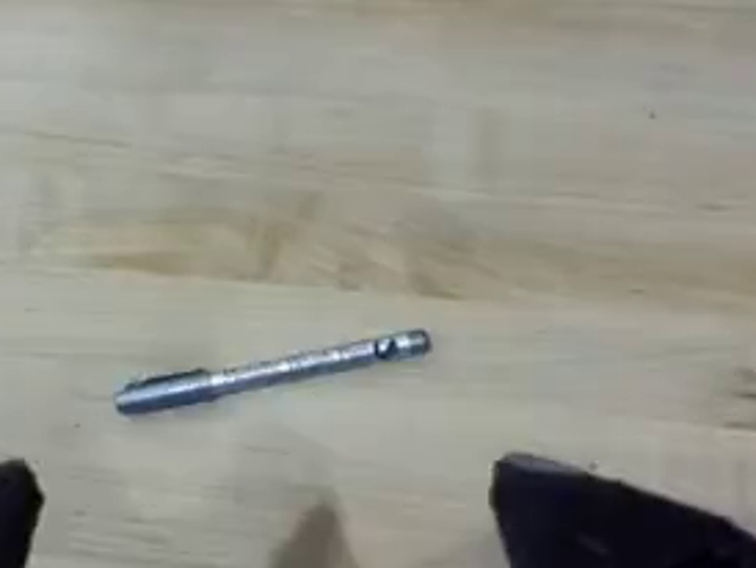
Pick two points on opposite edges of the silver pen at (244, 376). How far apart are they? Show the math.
Real size ≈ 14.0 cm
Edges: (118, 400), (430, 341)
Apparent size = √((430 - 118)² + (400 - 341)²) = 318 px
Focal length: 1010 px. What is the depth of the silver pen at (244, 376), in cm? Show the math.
Distance from the camera = focal length · real size / apparent size = 1010 · 14.0 / 318 = 44.5 cm
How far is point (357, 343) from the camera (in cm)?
44.5
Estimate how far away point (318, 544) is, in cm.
43.9
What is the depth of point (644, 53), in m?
0.454
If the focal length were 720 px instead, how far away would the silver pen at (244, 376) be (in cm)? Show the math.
Distance from the camera = focal length · real size / apparent size = 720 · 14.0 / 318 = 31.7 cm
